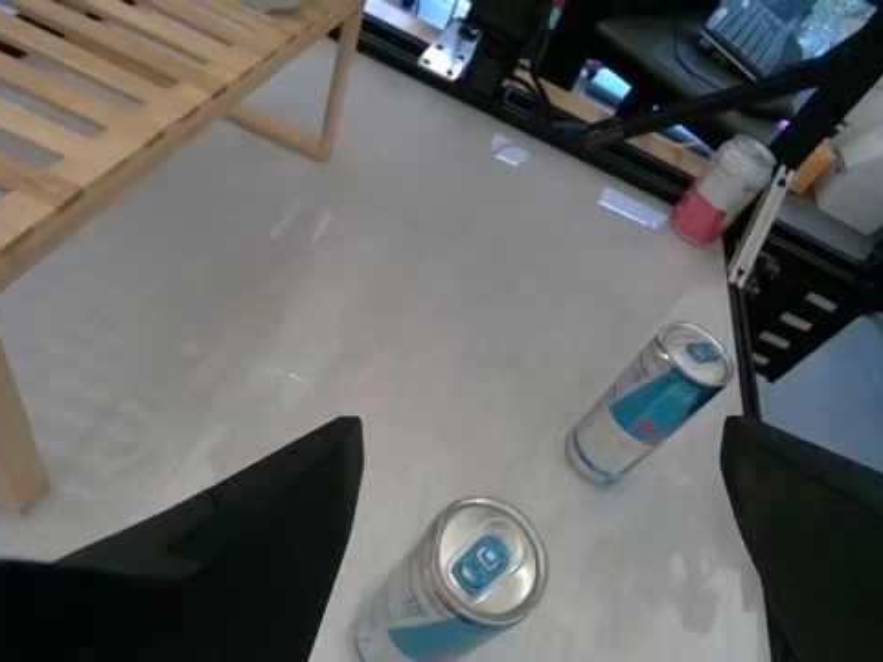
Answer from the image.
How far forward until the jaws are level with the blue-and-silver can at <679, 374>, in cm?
23.0 cm
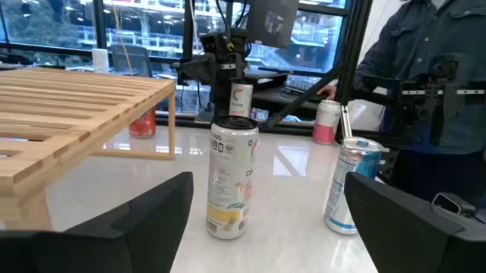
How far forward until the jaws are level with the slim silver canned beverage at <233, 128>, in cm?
16.6 cm
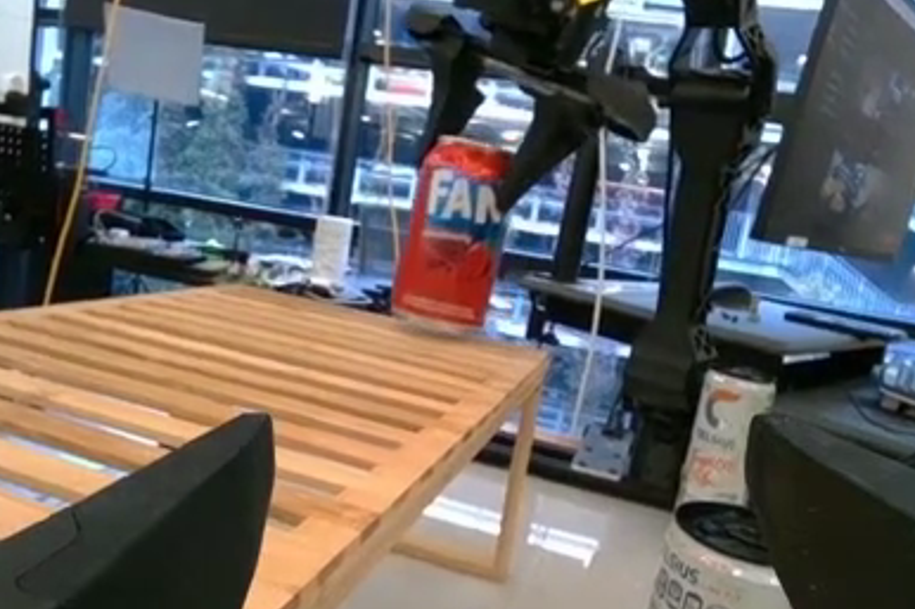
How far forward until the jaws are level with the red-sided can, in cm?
37.9 cm
